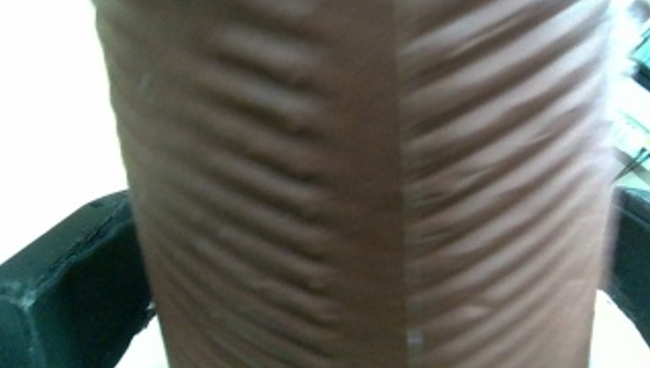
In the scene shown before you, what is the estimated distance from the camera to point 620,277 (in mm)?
80

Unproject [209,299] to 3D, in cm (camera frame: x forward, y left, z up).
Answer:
(6.9, 1.7, -1.8)

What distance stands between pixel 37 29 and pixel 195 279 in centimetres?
20.0

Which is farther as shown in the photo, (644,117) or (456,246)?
(644,117)

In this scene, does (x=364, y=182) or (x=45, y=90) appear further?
(x=45, y=90)

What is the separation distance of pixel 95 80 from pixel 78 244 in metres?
0.166

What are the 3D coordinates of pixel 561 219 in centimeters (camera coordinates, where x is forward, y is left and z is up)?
(5.5, -3.0, -0.4)

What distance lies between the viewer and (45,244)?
0.065m

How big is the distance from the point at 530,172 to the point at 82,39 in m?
0.234

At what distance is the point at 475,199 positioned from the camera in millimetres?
47

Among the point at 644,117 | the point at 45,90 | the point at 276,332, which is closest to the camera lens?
the point at 276,332

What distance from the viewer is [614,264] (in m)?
0.080

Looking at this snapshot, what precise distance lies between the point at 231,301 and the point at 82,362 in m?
0.022

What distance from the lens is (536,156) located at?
0.160ft

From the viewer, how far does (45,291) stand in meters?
0.058

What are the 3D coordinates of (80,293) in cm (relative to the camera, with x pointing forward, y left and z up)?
(6.3, 3.4, -1.5)

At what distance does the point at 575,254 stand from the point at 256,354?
0.048 metres

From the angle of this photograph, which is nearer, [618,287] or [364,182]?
[364,182]

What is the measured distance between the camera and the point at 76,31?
22.4cm

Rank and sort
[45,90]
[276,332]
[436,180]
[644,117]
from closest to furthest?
[436,180]
[276,332]
[45,90]
[644,117]

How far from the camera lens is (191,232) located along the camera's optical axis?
0.065 m

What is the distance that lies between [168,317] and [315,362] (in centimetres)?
2.3

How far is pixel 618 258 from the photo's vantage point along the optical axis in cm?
7.9
